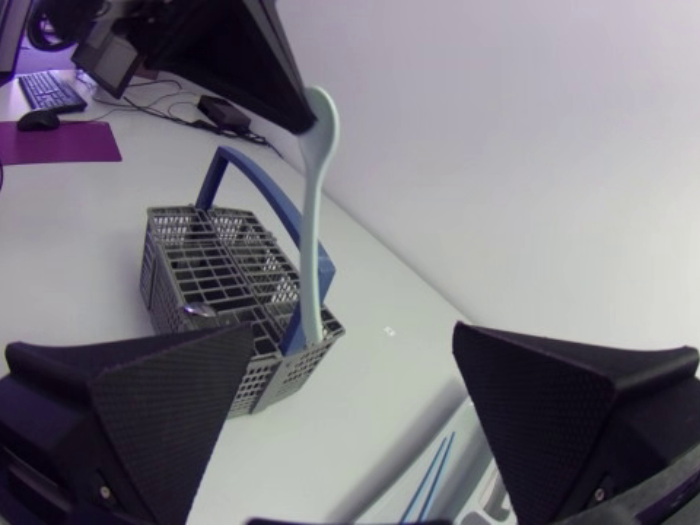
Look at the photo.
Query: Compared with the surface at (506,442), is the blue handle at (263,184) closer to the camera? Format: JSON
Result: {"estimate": false}
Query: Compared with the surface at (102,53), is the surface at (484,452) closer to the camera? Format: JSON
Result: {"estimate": true}
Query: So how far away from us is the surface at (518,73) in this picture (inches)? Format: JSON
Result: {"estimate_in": 23.5}
